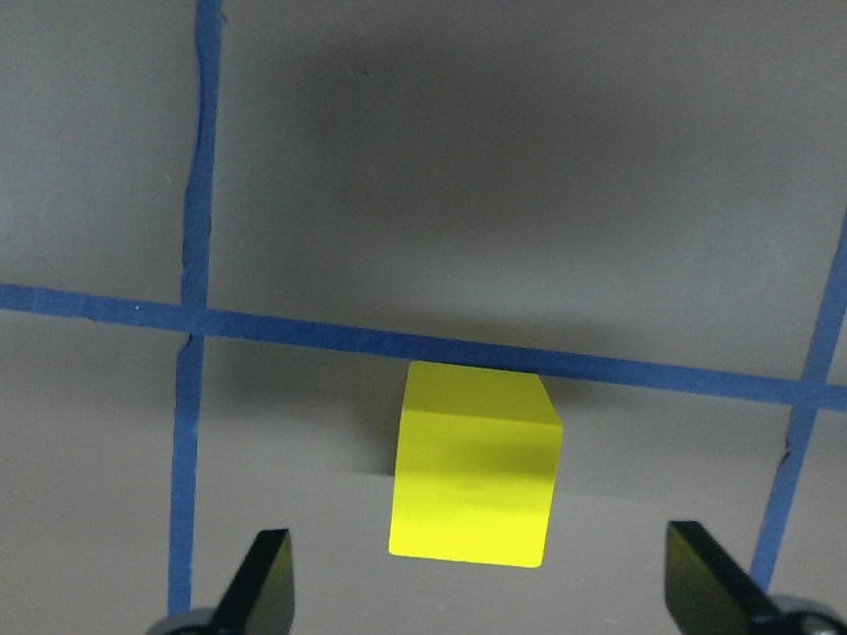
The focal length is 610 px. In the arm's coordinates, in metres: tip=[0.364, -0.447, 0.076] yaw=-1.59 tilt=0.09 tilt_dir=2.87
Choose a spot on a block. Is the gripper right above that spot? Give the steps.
Block: pixel (481, 429)
Going straight down, the gripper lands at: (470, 488)
Offset right in the image ≈ 0.004 m
Offset up in the image ≈ 0.019 m
Image right, in the arm's axes = (cos(yaw), sin(yaw)) = (cos(-1.59), sin(-1.59)) = (-0.019, -1.000)
Image up, in the arm's axes = (-sin(yaw), cos(yaw)) = (1.000, -0.019)
Move = offset right * image right + offset up * image up = 0.004 * (-0.019, -1.000) + 0.019 * (1.000, -0.019) = (0.019, -0.004) m
New position = tip + move = (0.364, -0.447) + (0.019, -0.004) = (0.383, -0.451) m
Distance to move = sqrt(0.019^2 + (-0.004)^2) = 0.019 m
Lined up (within 0.02 m)? 0.019 < 0.02, so yes
